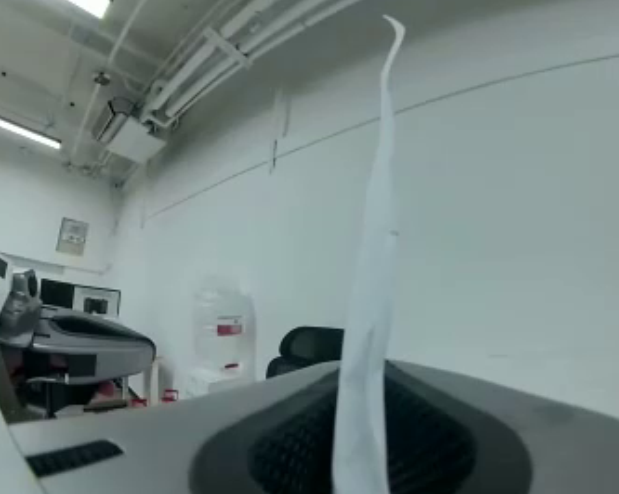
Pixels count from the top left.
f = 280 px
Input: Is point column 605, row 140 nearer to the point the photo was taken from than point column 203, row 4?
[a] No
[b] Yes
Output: b
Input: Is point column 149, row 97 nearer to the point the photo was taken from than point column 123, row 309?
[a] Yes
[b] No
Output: a
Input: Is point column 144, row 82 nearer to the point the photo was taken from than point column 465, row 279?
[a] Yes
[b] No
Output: b
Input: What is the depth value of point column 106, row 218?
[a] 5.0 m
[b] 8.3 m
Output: a
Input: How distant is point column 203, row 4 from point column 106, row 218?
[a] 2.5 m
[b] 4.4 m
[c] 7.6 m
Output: b
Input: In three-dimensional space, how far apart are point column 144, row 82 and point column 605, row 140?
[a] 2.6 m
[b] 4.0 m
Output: b
